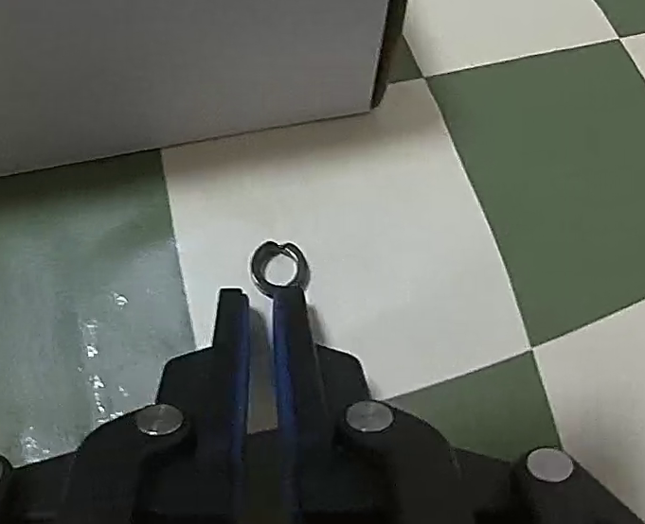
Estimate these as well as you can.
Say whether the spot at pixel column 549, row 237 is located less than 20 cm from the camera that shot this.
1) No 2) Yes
2
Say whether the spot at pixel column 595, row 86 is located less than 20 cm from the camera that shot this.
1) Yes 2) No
1
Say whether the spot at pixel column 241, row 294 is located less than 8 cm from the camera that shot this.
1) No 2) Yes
1
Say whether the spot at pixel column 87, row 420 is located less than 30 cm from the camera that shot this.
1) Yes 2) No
1
